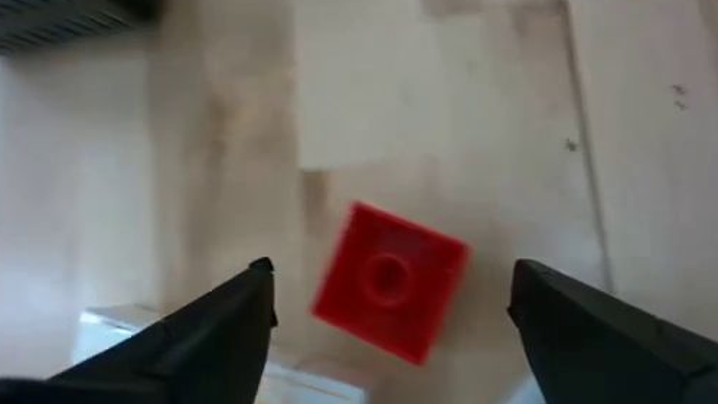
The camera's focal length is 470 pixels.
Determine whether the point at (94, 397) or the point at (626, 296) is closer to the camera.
The point at (94, 397)

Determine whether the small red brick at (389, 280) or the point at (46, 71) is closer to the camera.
The small red brick at (389, 280)

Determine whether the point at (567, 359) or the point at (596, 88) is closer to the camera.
The point at (567, 359)

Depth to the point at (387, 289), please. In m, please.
About 0.121 m

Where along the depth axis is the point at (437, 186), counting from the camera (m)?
About 0.140 m

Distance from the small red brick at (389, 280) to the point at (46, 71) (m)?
About 0.164 m

